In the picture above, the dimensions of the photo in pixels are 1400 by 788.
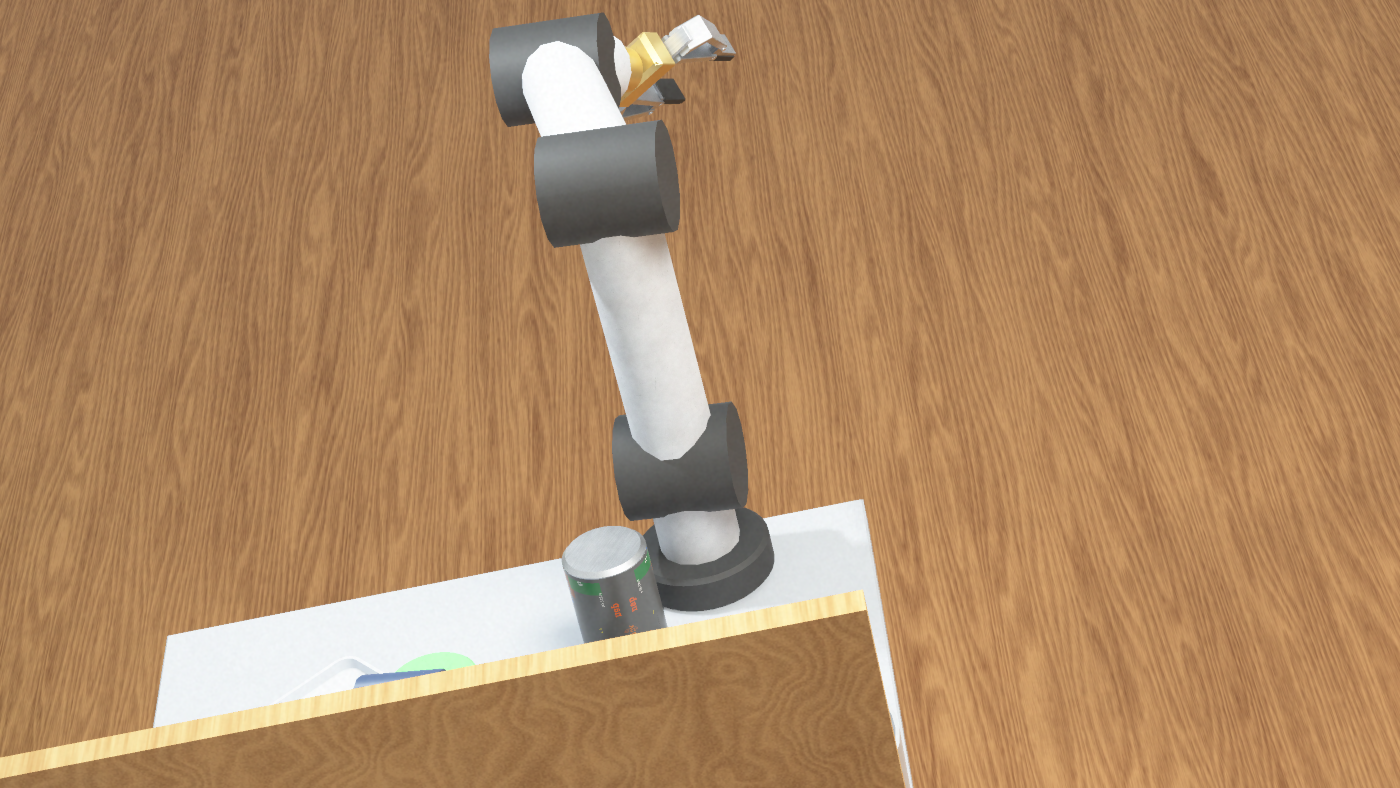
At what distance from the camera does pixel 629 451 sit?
273.1cm

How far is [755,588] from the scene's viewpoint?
2.788 m

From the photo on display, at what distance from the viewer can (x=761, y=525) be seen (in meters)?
2.815

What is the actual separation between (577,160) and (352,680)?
0.541 meters

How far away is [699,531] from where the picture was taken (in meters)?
2.766

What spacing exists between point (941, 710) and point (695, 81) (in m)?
1.880

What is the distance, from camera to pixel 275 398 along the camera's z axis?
4.899m

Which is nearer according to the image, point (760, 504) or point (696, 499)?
point (696, 499)

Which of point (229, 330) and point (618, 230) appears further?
point (229, 330)

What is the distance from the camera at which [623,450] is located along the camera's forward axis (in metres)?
2.733

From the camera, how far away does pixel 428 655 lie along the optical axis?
263.2 cm

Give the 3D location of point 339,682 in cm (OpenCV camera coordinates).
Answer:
(-31.9, 25.5, 279.9)

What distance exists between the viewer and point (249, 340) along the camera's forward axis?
5.070 m

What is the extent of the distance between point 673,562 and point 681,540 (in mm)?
30

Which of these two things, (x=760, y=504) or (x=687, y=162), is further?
(x=687, y=162)

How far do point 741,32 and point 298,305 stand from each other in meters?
1.023

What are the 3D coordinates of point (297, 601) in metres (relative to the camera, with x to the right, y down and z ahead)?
(-0.562, 0.289, 4.416)
